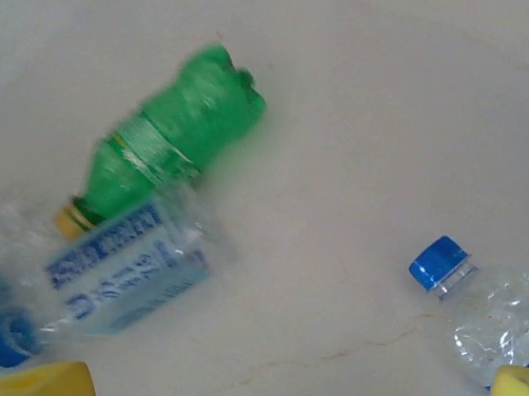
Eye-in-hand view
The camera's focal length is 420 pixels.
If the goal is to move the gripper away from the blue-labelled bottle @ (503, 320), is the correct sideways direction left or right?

left

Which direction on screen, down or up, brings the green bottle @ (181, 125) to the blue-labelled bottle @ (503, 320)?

down

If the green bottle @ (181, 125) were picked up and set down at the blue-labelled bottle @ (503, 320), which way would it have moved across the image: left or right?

right

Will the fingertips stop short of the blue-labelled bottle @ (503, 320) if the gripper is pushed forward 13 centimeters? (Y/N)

N

